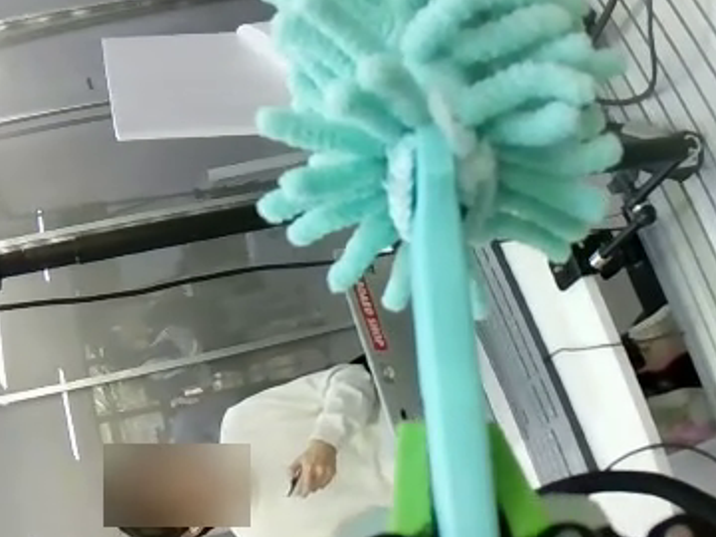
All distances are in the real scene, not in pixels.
How far is point column 400, row 78 located from point column 86, row 164? 3188mm.
For my depth test, please say which of point column 695, row 28 and point column 400, row 78 is the farther object. Point column 695, row 28.
I want the one farther from the camera, point column 647, row 120 or point column 86, row 164. Point column 86, row 164.
What's the distance from my viewpoint to point column 203, row 347? 2875mm.
Find the distance between point column 701, row 170 and the camera. 688mm.
the depth at point column 645, row 466? 703mm.
How far is it from point column 647, row 120 over to point column 203, row 347? 2375mm.
